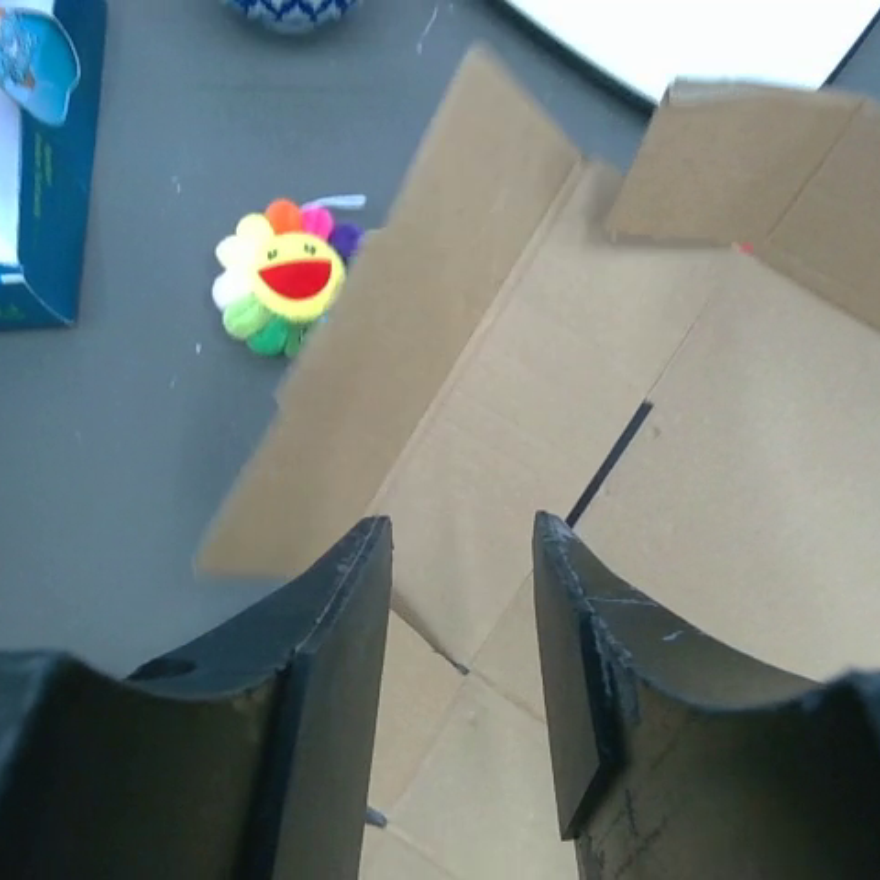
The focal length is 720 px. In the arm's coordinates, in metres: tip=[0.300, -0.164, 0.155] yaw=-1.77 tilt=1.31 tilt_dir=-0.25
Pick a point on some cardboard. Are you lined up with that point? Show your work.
Cardboard: pixel (818, 495)
Spot straight below the gripper: (397, 638)
Gap right in the picture ≈ 0.136 m
Gap up in the picture ≈ 0.042 m
Picture right, in the arm's axes = (cos(yaw), sin(yaw)) = (cos(-1.77), sin(-1.77)) = (-0.198, -0.980)
Picture up, in the arm's axes = (-sin(yaw), cos(yaw)) = (0.980, -0.198)
Move = gap right * picture right + gap up * picture up = 0.136 * (-0.198, -0.980) + 0.042 * (0.980, -0.198) = (0.014, -0.142) m
Target = tip + move = (0.300, -0.164) + (0.014, -0.142) = (0.314, -0.306) m
Distance to move = sqrt(0.014^2 + (-0.142)^2) = 0.143 m
Lined up (within 0.02 m)? 0.143 >= 0.02, so no
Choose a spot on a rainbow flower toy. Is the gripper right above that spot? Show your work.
Rainbow flower toy: pixel (285, 257)
Spot straight below the gripper: (397, 638)
Gap right in the picture ≈ -0.057 m
Gap up in the picture ≈ 0.149 m
Picture right, in the arm's axes = (cos(yaw), sin(yaw)) = (cos(-1.77), sin(-1.77)) = (-0.198, -0.980)
Picture up, in the arm's axes = (-sin(yaw), cos(yaw)) = (0.980, -0.198)
Move = gap right * picture right + gap up * picture up = -0.057 * (-0.198, -0.980) + 0.149 * (0.980, -0.198) = (0.157, 0.026) m
Target = tip + move = (0.300, -0.164) + (0.157, 0.026) = (0.457, -0.138) m
Distance to move = sqrt(0.157^2 + 0.026^2) = 0.159 m
Lined up (within 0.02 m)? 0.159 >= 0.02, so no
